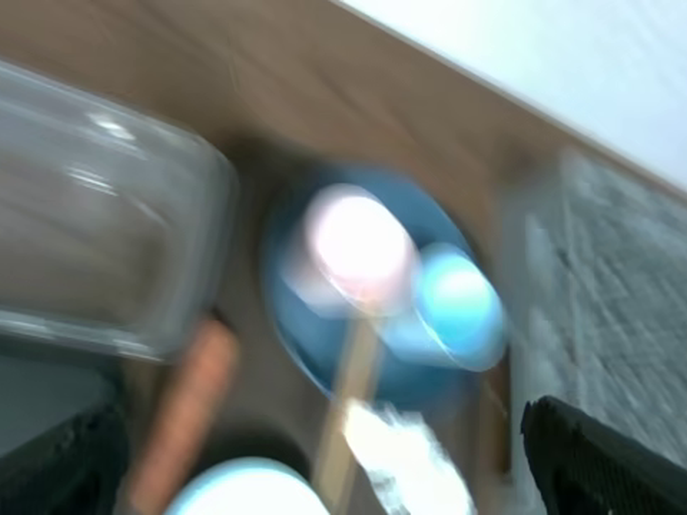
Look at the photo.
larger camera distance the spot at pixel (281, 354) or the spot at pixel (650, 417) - the spot at pixel (650, 417)
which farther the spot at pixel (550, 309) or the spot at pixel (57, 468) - the spot at pixel (550, 309)
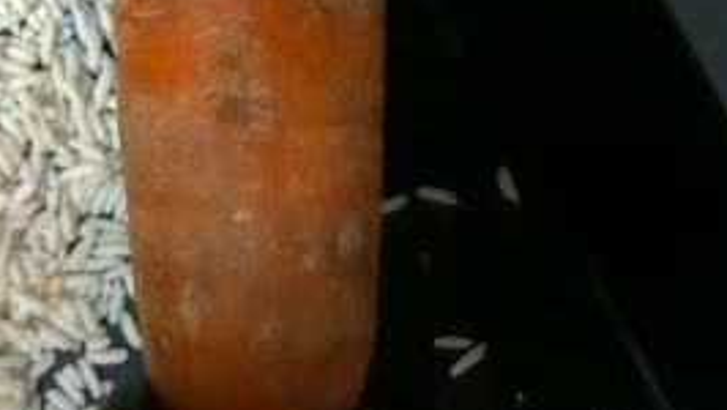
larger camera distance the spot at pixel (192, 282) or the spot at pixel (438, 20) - the spot at pixel (438, 20)
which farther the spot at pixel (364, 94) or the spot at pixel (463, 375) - the spot at pixel (463, 375)
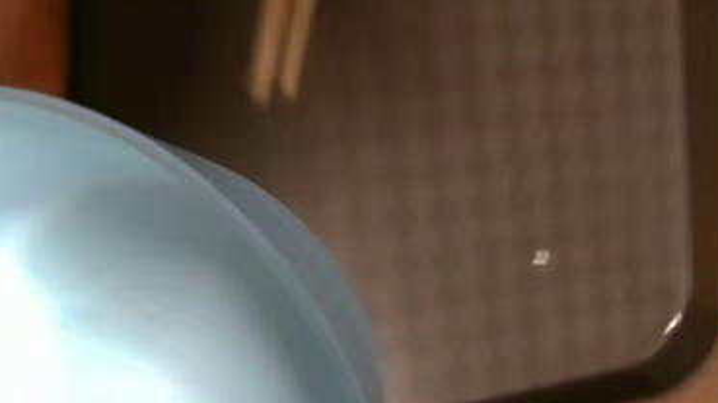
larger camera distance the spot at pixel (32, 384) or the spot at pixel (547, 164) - the spot at pixel (547, 164)
